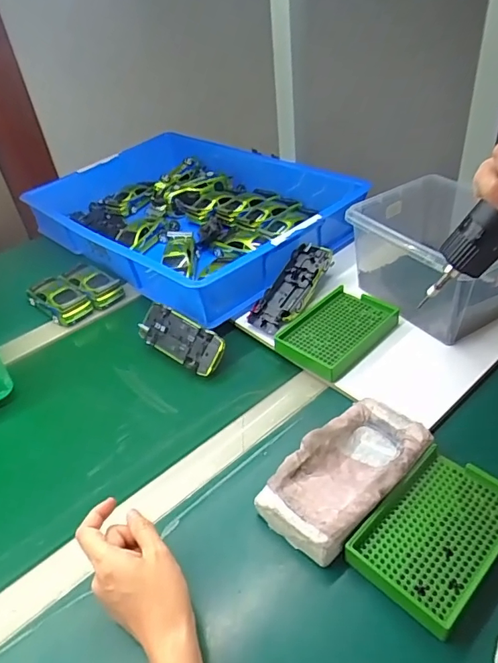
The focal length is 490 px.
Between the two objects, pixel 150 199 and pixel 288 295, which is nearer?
pixel 288 295

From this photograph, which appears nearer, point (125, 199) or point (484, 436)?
point (484, 436)

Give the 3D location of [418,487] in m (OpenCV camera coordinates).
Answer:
(0.152, 0.140, 0.435)

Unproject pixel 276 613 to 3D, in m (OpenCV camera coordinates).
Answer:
(0.022, 0.221, 0.380)

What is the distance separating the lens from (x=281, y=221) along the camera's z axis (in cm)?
78.3

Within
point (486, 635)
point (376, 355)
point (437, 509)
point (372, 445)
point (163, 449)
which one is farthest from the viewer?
point (376, 355)

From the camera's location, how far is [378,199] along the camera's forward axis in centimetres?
62.5

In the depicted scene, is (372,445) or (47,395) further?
(47,395)

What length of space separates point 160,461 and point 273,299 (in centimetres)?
25.0

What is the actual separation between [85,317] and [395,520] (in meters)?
0.504

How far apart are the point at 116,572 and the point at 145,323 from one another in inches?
13.73

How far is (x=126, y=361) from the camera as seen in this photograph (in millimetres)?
647

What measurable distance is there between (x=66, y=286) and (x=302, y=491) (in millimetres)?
483

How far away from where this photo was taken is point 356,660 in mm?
351

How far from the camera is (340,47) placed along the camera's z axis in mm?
503

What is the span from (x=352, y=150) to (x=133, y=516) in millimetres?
577

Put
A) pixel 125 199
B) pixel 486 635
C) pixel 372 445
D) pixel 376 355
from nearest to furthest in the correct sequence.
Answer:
pixel 486 635
pixel 372 445
pixel 376 355
pixel 125 199

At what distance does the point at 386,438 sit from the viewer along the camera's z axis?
469 mm

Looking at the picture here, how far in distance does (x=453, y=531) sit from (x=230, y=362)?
320mm

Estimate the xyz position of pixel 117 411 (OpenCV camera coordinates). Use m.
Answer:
(-0.156, 0.095, 0.576)

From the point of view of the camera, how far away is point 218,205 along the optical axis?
33.25 inches

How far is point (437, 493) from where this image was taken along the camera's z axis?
1.413ft

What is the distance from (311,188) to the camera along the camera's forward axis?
0.847 metres
